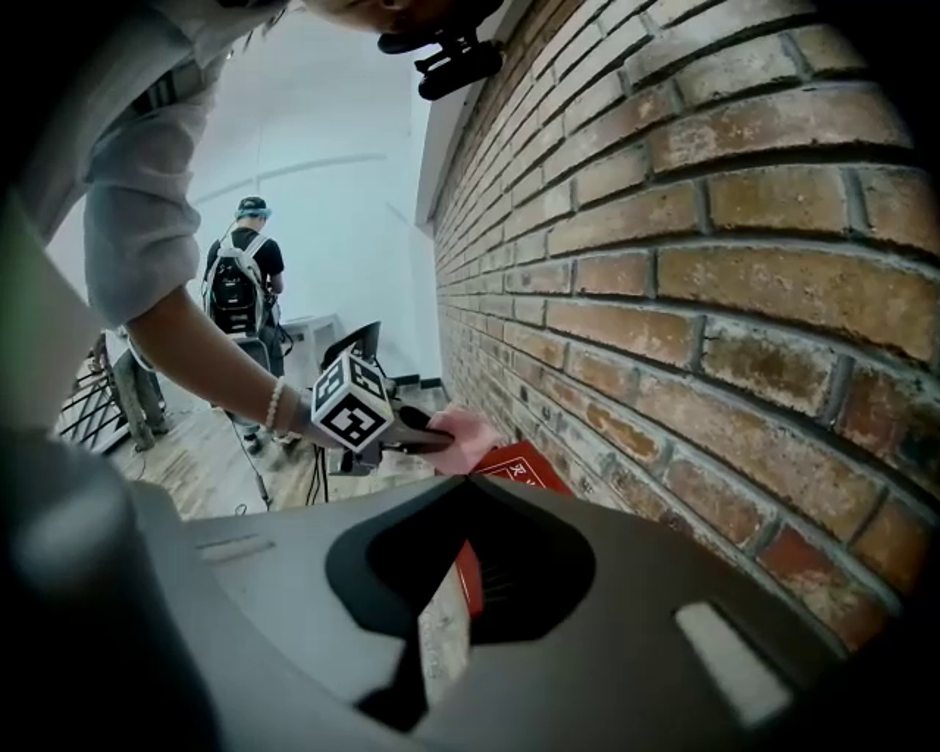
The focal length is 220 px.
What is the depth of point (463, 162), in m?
0.675
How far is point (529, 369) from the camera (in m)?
0.445
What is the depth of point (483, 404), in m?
0.798
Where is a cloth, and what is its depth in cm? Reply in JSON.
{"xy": [475, 436], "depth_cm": 33.8}
